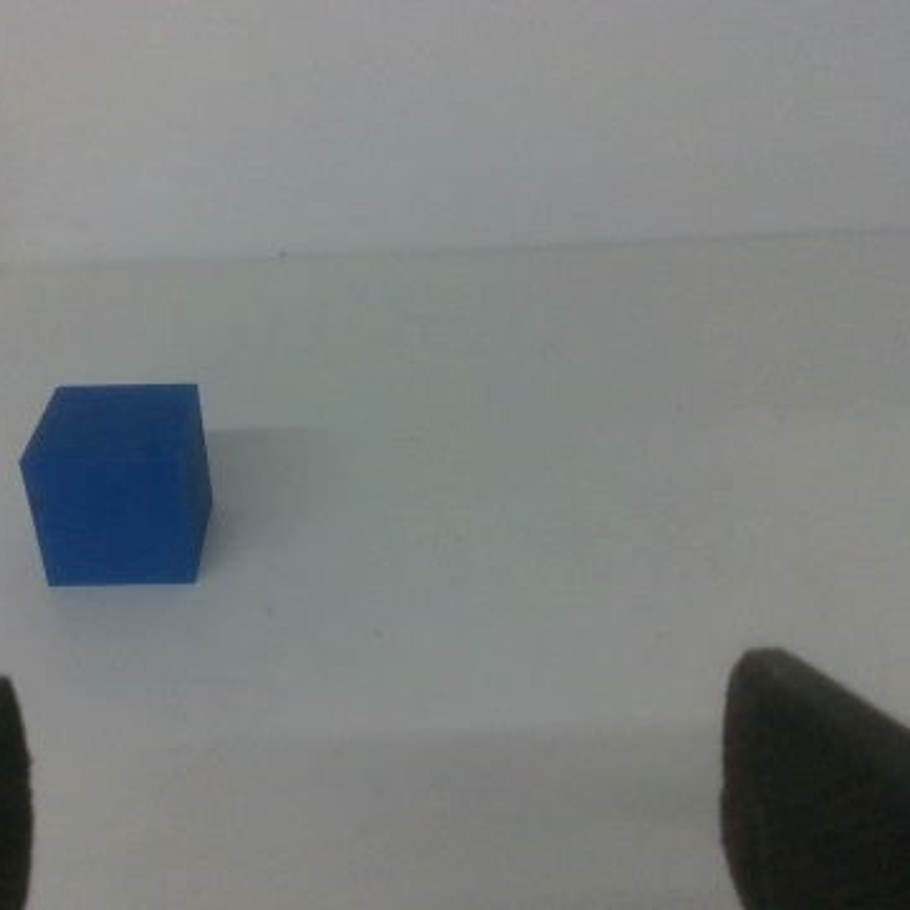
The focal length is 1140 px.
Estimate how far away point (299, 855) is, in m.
0.295
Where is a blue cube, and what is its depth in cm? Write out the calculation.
Position in the image: (115, 456)
Endpoints: (113, 388), (119, 582)
Span in pixels = √((119 - 113)² + (582 - 388)²) = 194 px
Real span ≈ 6.7 cm
Distance = focal length × real span / span in pixels = 1140 × 6.7 / 194 = 39.4 cm
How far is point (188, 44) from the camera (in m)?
0.572
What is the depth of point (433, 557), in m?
0.399
